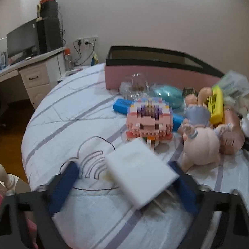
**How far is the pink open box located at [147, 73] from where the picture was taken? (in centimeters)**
Approximately 21.7 cm.

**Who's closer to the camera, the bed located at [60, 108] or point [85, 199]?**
Point [85, 199].

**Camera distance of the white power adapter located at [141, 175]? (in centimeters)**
Approximately 8.4 cm.

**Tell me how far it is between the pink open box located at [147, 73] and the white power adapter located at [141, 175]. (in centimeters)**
Approximately 18.8 cm.

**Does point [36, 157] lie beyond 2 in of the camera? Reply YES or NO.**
YES.

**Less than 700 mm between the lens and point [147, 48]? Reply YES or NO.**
YES.

